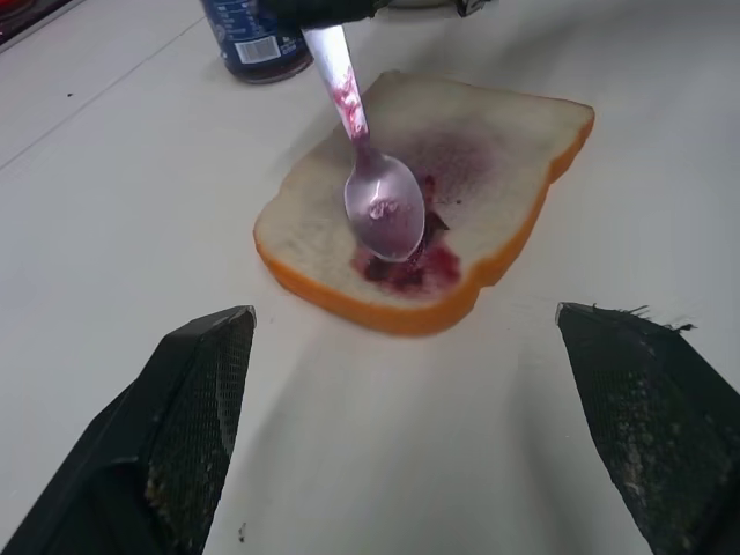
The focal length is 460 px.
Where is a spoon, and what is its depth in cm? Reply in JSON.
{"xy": [384, 199], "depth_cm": 16.7}
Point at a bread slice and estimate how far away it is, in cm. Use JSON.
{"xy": [483, 150], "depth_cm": 19.1}
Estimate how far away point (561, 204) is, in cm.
18.1
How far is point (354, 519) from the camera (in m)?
0.125
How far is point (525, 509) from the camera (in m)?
0.119
